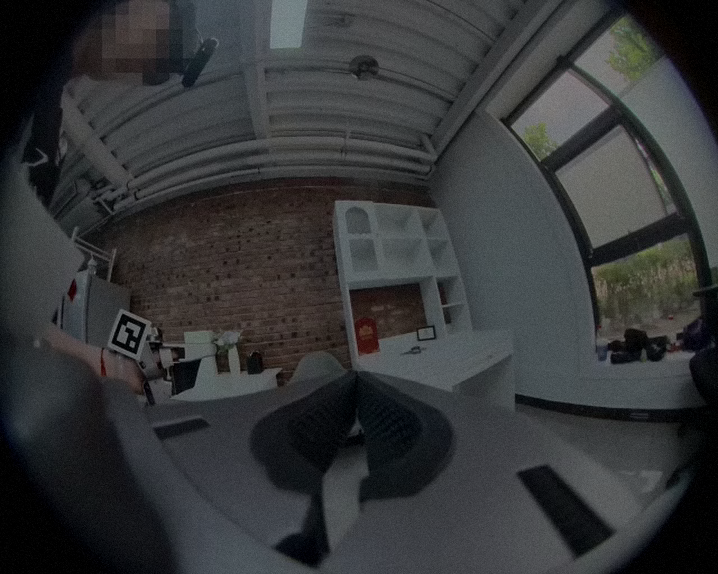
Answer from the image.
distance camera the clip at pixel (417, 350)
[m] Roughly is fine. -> 0.9
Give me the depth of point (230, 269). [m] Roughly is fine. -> 1.2
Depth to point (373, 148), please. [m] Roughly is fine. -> 1.3
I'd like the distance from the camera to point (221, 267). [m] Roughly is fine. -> 1.2
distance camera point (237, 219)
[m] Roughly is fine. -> 1.3
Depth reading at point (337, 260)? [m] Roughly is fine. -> 1.4
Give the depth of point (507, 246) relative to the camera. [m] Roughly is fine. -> 1.1
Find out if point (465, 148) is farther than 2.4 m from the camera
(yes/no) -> No
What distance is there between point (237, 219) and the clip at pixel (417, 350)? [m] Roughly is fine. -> 1.8
